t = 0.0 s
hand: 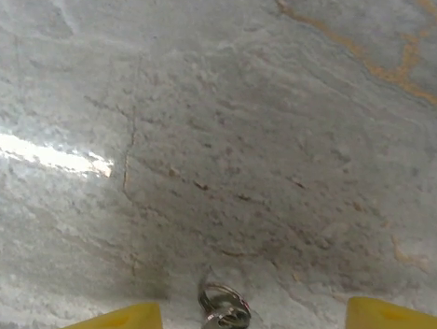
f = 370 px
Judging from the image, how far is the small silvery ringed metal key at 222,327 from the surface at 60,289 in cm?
About 4.6cm.

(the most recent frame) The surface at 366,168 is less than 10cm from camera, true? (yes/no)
Yes.

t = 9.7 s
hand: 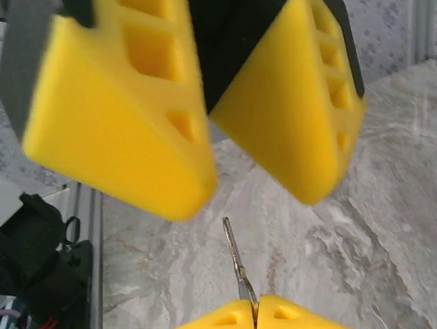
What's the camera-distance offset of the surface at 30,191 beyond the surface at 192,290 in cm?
About 27.9cm.

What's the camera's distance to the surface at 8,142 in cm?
About 64.5cm.

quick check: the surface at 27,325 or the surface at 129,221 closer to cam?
The surface at 27,325.

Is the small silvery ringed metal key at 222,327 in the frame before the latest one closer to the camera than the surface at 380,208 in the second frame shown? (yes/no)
Yes.

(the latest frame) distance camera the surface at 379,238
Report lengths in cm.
About 39.3cm.

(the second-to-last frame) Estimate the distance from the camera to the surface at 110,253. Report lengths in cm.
About 9.8cm.

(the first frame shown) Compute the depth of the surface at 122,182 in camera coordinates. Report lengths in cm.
About 9.0cm.

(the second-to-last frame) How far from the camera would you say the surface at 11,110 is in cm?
About 8.4cm.

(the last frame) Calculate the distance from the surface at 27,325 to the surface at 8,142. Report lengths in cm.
About 33.1cm.

